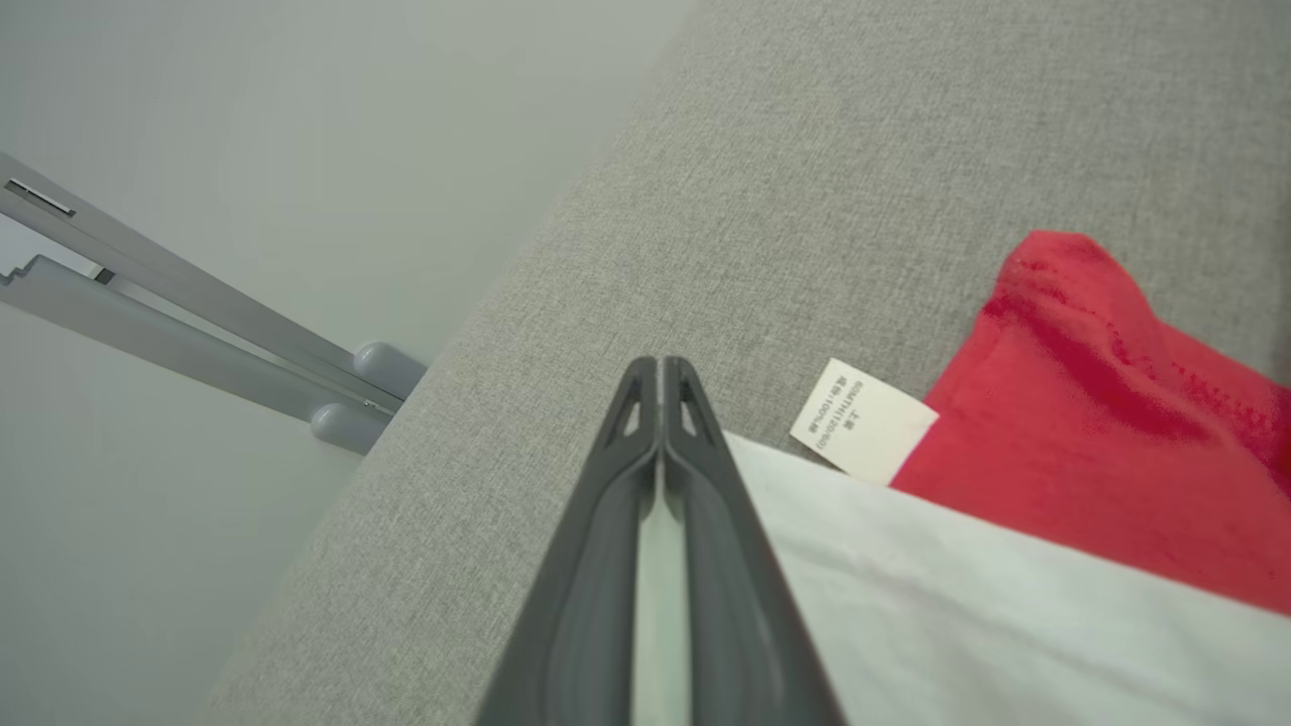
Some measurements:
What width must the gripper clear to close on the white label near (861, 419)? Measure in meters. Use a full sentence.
To grasp the white label near (861, 419), the gripper must open about 0.031 meters.
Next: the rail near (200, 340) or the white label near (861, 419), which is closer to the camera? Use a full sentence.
Looking at the rail near (200, 340) and the white label near (861, 419), the camera sits closer to the white label.
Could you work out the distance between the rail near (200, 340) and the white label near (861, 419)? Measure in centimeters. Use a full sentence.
Between the rail near (200, 340) and the white label near (861, 419), the distance is 49.2 centimeters.
